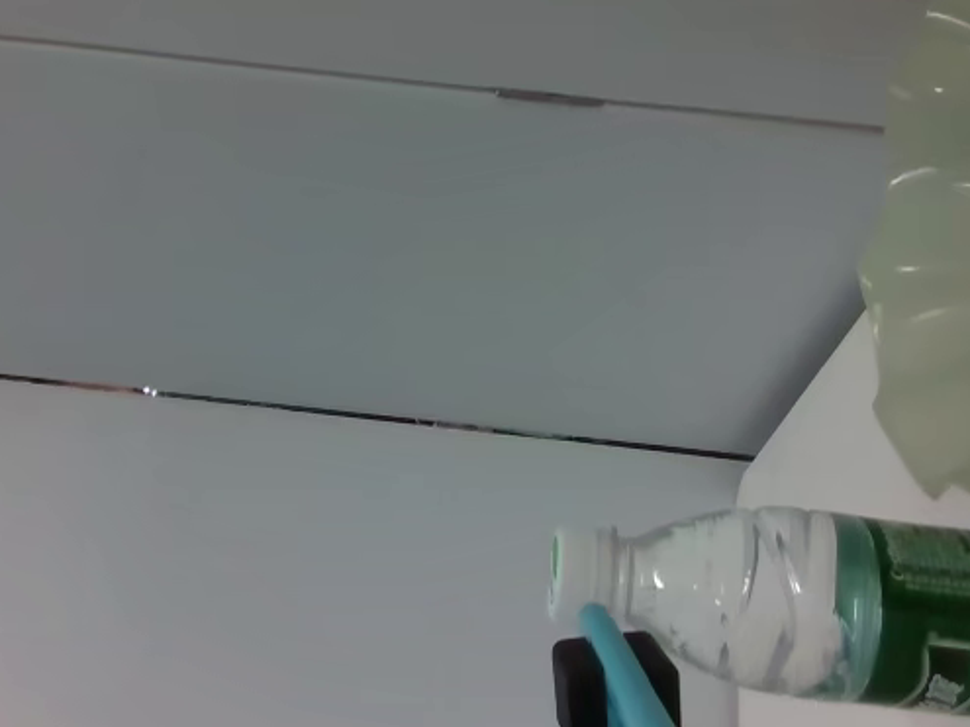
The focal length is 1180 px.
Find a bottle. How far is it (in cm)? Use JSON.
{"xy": [788, 620], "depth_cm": 36.4}
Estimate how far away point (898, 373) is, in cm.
44.6
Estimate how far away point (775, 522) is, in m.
0.38
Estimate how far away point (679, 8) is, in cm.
48.0
